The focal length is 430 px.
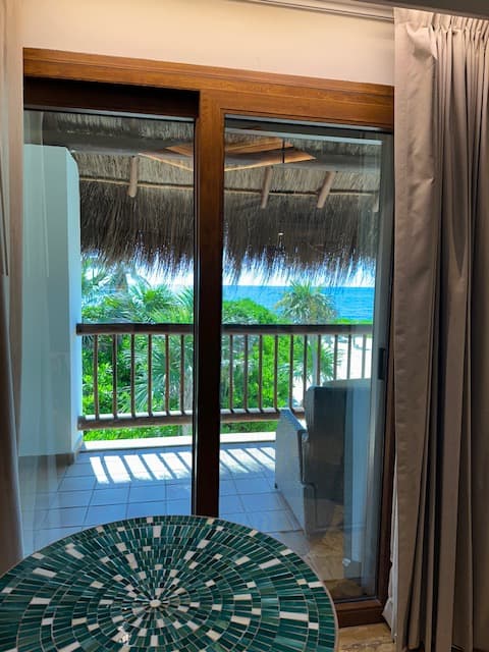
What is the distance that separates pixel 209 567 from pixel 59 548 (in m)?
0.30

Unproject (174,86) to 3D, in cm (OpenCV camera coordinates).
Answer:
(-24, -81, 146)

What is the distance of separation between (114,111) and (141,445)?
129cm

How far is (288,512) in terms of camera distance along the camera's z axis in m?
1.89

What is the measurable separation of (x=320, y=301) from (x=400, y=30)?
3.27 feet

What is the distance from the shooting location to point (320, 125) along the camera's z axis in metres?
1.64

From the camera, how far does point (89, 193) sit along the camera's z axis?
1.60m

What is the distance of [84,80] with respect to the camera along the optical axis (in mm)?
1420

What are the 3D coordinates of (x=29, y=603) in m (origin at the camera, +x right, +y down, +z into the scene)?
(-0.34, 0.44, 0.69)

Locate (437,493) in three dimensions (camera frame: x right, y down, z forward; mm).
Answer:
(734, 637, 1642)

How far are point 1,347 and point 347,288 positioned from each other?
1292 mm

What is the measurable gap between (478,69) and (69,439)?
2053 millimetres

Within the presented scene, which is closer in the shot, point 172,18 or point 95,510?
point 172,18

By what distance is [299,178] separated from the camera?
1717 mm

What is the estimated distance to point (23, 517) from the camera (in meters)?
1.60

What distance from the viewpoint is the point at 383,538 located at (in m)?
1.82

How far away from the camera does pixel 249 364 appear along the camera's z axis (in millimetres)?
1750

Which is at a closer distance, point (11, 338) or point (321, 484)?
point (11, 338)

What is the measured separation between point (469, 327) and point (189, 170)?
119cm

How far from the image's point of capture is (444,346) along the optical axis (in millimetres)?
1604

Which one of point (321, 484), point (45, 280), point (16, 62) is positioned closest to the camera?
point (16, 62)

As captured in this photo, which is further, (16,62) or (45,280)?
(45,280)

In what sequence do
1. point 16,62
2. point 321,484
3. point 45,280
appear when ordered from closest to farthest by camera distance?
point 16,62 < point 45,280 < point 321,484
